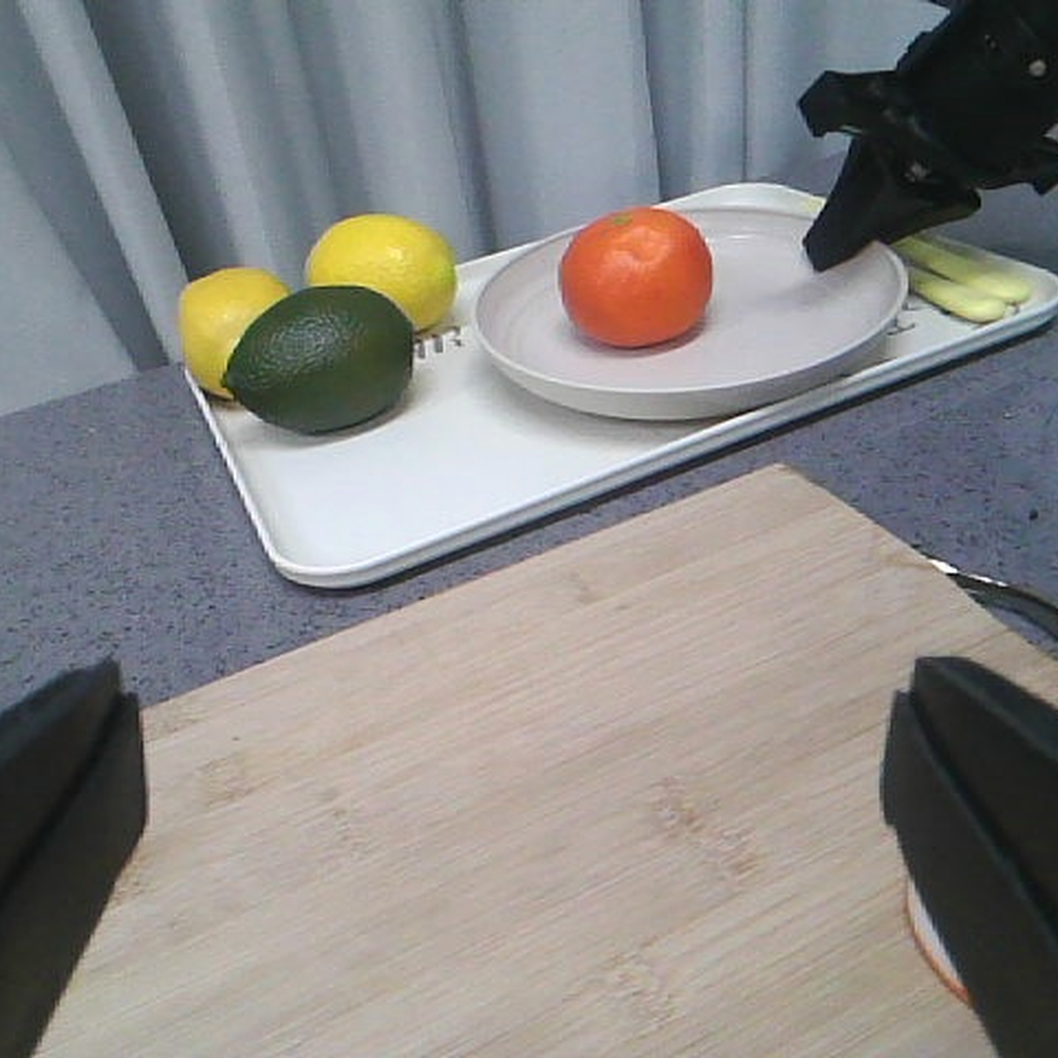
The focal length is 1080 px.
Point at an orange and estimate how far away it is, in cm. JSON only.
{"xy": [638, 270], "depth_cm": 48.3}
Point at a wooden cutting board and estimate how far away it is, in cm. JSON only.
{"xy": [549, 810], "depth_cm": 27.6}
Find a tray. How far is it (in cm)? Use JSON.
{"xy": [477, 457], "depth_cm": 46.5}
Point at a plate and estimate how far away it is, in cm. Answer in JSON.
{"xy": [785, 329], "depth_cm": 52.3}
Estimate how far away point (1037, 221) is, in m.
0.59
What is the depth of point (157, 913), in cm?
26.8
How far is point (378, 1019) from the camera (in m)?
0.23
